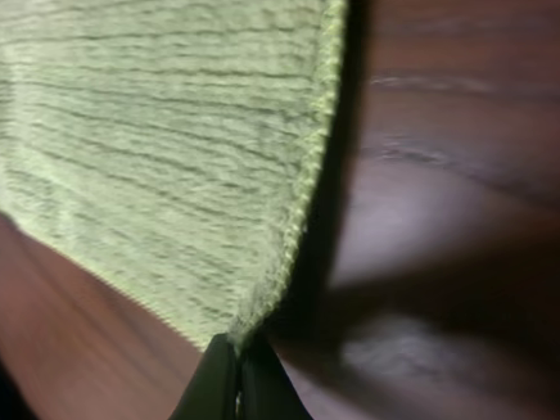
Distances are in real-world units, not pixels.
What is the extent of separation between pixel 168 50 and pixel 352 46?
4.7cm

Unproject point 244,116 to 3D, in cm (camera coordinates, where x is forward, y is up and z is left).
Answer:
(8.6, 1.9, 0.7)

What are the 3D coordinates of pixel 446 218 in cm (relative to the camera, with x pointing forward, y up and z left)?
(6.8, -0.1, -2.5)

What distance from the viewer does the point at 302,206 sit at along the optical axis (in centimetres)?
8.2

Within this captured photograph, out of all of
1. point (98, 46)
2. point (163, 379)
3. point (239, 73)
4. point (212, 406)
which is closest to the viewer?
point (212, 406)

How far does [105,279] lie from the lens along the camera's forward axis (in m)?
0.142

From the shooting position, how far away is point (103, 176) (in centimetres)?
12.4

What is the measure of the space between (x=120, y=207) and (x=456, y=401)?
0.098 m

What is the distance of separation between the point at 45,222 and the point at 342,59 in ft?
0.457

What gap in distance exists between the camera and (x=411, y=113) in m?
0.066

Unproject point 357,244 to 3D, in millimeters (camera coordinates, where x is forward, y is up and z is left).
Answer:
(78, -6, -14)

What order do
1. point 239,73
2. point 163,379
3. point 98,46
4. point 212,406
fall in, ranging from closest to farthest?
point 212,406 < point 239,73 < point 98,46 < point 163,379

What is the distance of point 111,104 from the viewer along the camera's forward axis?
11.4cm

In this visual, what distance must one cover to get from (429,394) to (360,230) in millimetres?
32

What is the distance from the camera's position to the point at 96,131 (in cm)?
12.1

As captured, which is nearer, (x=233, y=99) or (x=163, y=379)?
(x=233, y=99)

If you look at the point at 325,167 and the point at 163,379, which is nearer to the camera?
the point at 325,167

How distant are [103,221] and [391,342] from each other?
0.314ft

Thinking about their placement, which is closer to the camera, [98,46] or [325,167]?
[325,167]

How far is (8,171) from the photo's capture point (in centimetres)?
16.8

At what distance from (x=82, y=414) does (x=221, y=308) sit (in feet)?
0.513

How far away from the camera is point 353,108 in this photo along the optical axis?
0.072m

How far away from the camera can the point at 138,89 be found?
105 mm
